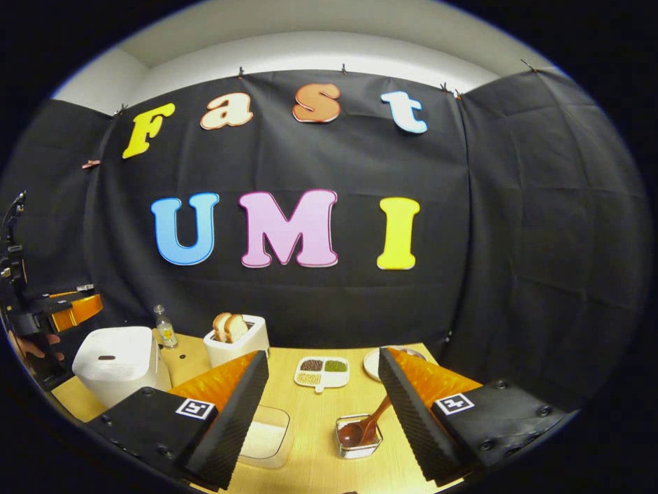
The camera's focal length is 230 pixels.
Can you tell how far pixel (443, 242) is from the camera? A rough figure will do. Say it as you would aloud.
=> eighty-four centimetres
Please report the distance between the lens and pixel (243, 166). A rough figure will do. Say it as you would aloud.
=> seventy-five centimetres
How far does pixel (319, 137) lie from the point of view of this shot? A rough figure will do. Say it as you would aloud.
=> seventy-five centimetres
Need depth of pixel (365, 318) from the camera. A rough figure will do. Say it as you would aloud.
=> eighty-three centimetres
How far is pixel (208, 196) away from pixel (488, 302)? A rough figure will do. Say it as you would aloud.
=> one hundred twenty-one centimetres
